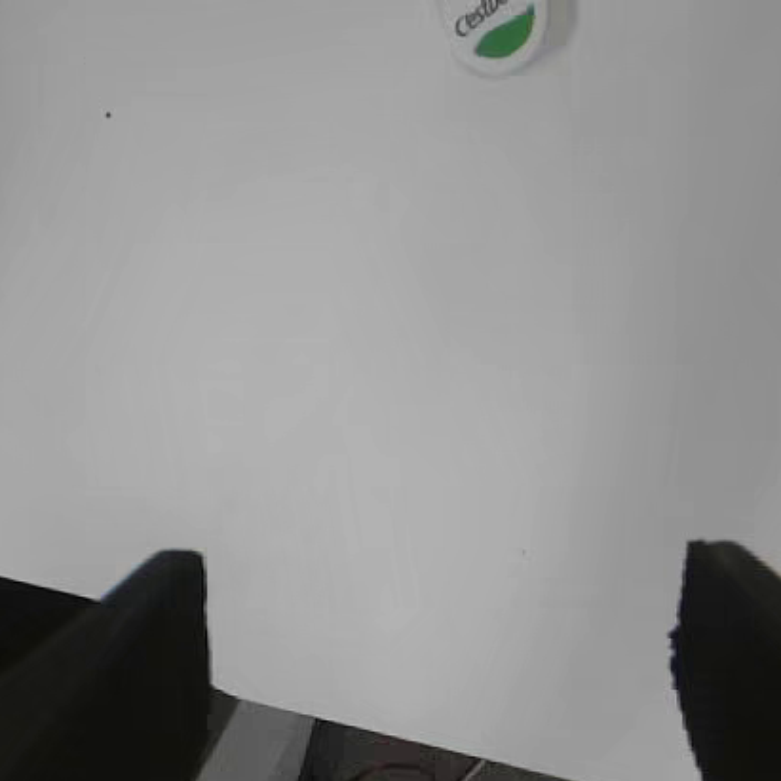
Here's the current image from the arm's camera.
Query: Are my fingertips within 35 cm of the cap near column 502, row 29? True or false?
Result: true
